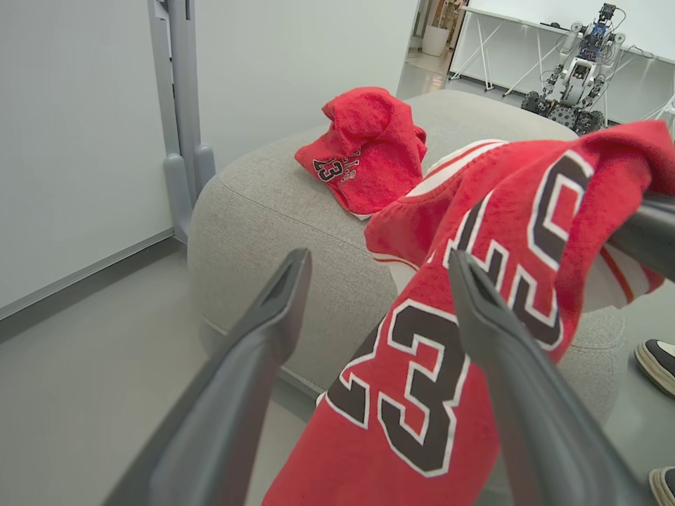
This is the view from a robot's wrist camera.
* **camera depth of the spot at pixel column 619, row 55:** 259.7 centimeters
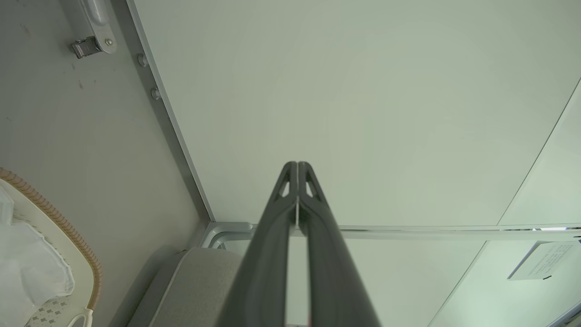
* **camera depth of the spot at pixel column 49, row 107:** 40.5 centimeters
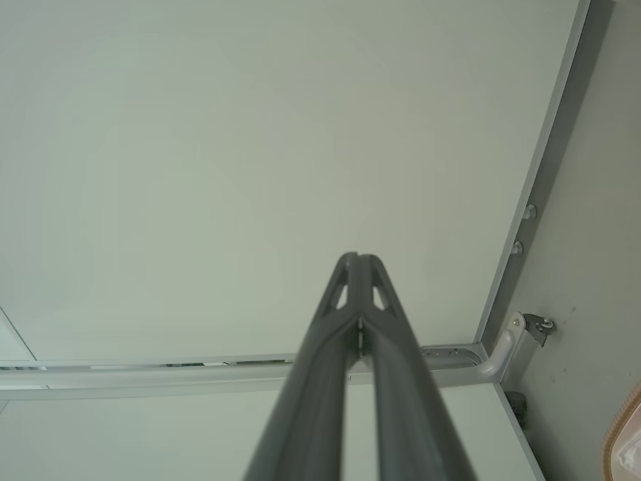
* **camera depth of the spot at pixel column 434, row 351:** 93.0 centimeters
